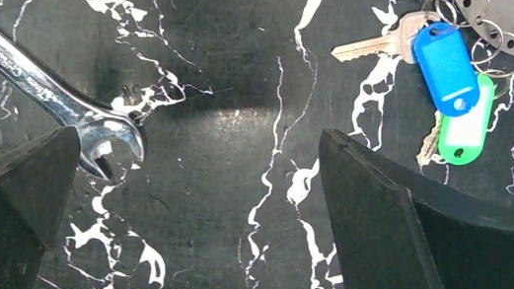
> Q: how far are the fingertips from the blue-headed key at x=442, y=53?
About 130 mm
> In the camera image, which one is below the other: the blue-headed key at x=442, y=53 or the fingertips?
The fingertips
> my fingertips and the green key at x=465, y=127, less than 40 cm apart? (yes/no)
Yes
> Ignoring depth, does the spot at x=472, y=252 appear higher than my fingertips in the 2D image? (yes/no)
No
